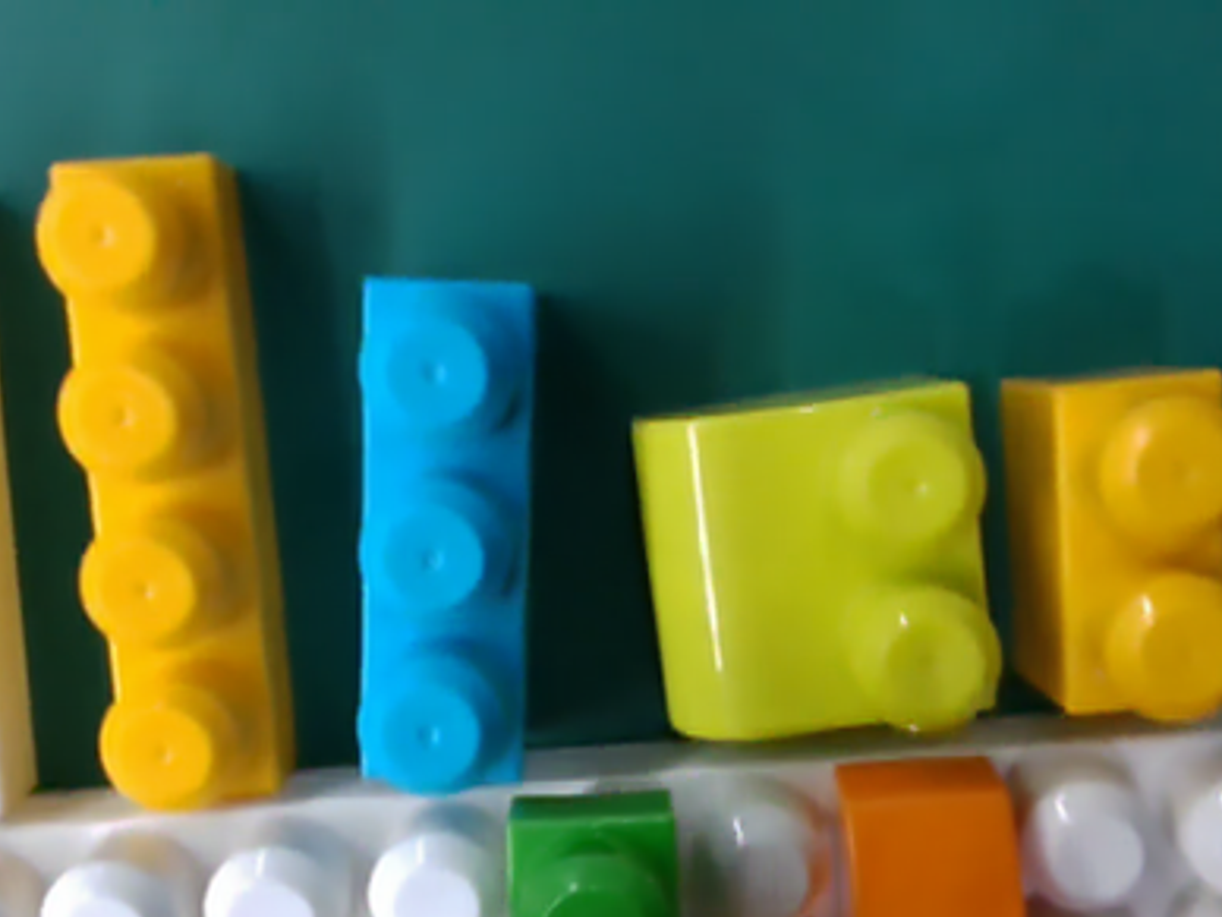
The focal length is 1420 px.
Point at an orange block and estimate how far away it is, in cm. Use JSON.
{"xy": [930, 833], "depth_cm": 27.2}
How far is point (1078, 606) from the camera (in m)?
0.268
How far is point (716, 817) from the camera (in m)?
0.286
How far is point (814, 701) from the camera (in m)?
0.272
